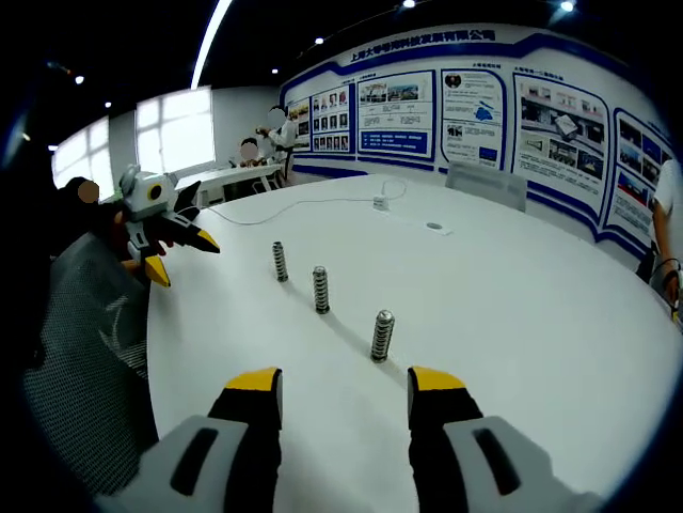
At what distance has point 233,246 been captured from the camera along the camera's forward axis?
0.429 metres

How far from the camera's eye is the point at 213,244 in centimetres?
30.3

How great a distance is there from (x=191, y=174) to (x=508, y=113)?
16.046 ft

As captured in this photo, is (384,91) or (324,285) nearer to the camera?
(324,285)

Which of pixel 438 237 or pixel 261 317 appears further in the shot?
pixel 438 237

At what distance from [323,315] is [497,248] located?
408mm

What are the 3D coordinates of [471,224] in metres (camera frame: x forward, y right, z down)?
(0.539, 0.341, -0.105)

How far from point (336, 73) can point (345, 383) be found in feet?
12.225

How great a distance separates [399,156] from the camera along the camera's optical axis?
7.821 feet

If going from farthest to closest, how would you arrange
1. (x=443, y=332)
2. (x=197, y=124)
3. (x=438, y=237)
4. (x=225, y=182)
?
1. (x=197, y=124)
2. (x=225, y=182)
3. (x=438, y=237)
4. (x=443, y=332)

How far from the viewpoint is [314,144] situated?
138.87 inches

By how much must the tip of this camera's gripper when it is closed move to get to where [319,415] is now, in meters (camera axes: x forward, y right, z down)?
(0.029, -0.025, 0.063)

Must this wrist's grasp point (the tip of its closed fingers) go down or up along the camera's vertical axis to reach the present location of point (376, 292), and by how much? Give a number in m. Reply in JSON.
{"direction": "up", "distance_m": 0.023}

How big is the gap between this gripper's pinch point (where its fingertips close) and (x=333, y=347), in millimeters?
99

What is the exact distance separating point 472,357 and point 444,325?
2.14 inches

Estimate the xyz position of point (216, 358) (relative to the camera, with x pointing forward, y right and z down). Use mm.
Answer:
(196, -138, 101)

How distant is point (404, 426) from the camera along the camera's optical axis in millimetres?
142

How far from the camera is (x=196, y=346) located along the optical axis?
0.206 metres

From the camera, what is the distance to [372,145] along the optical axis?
8.578 ft

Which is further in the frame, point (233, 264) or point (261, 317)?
point (233, 264)

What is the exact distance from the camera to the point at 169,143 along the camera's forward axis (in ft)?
9.107

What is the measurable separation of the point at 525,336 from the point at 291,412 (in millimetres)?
280

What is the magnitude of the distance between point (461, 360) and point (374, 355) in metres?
0.093

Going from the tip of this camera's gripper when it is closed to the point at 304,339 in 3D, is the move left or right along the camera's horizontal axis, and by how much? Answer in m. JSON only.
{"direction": "left", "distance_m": 0.048}

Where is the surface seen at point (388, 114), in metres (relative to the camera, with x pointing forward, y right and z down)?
(2.215, 0.513, -1.759)

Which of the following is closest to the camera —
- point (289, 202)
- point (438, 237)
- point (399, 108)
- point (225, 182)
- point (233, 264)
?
point (233, 264)

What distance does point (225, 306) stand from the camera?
0.270 m
